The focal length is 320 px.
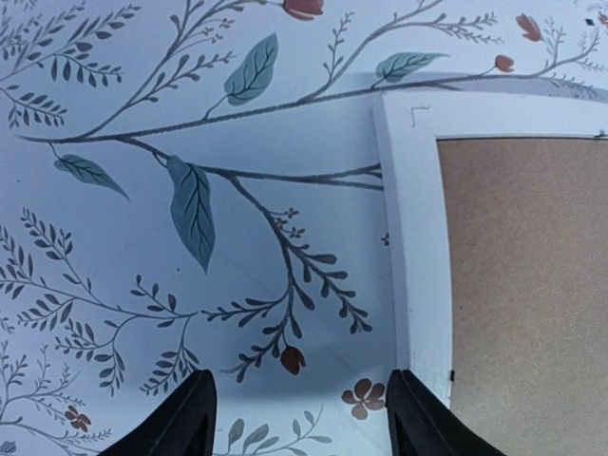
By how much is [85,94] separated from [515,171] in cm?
16.7

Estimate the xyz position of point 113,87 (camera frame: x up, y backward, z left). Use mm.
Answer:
(54, -106, 74)

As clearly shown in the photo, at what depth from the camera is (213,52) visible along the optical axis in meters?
0.106

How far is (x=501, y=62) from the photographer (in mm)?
106

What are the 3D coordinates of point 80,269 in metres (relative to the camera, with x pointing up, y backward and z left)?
(-0.018, -0.105, 0.086)

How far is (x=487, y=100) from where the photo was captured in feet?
0.296

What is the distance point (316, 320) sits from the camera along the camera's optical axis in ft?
0.345

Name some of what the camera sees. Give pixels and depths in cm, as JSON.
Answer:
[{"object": "tablecloth", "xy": [142, 238], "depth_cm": 10.5}]

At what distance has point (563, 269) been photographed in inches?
3.72

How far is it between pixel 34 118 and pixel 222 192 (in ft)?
0.328

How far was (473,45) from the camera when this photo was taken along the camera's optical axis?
0.106 metres

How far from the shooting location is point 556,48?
10.6 cm

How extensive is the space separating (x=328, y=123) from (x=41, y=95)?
128 mm

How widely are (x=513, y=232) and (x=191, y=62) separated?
13.0cm

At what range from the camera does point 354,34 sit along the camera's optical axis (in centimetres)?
10.6
